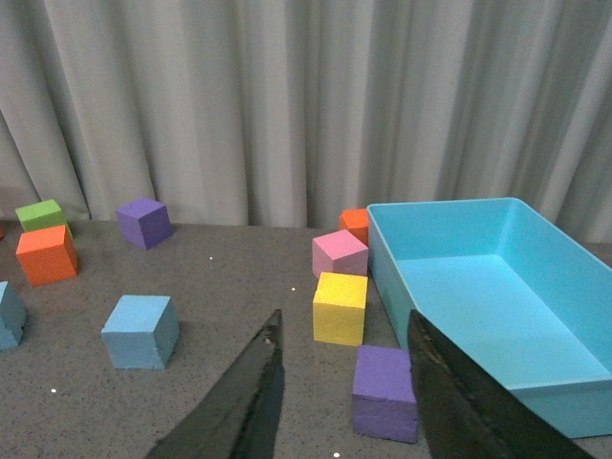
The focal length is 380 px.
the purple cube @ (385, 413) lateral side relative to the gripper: right
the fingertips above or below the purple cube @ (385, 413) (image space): above
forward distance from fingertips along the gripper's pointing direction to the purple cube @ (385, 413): 13.9 centimeters
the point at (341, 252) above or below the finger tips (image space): above
